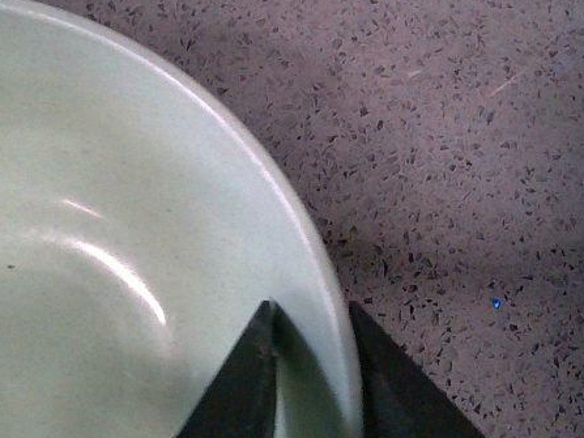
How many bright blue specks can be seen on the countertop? There is one bright blue speck.
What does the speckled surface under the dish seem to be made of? It seems to be made of stone or a stone-like composite.
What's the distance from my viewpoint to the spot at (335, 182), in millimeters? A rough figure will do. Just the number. 133
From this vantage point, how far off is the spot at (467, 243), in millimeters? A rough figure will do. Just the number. 138
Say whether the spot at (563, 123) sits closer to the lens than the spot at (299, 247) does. Nope.
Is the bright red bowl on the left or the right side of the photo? It's on the left, but it's pale greenish white, not red.
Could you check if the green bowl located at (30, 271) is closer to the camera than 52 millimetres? Nope.
